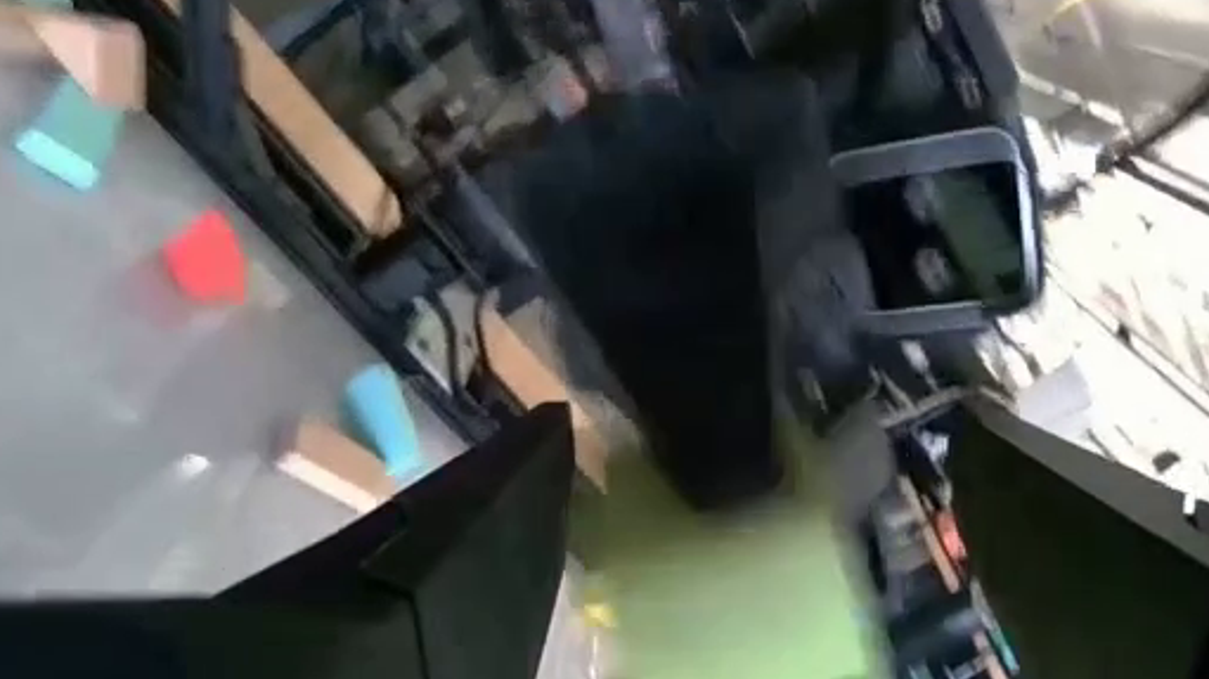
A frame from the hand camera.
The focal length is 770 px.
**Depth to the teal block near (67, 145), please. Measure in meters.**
0.36 m or so.

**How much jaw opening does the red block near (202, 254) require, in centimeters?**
Roughly 4 cm.

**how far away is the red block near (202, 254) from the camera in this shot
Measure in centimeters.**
39 cm, roughly.

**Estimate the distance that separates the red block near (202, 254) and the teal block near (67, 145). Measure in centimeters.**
They're about 7 cm apart.

